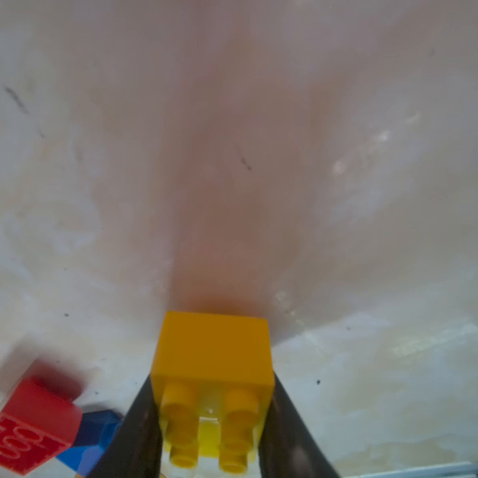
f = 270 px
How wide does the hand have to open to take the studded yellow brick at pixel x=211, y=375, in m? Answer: 0.031 meters or so.
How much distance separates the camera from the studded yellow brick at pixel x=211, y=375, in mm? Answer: 68 millimeters from the camera.
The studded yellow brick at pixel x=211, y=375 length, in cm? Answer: close to 4.5 centimeters
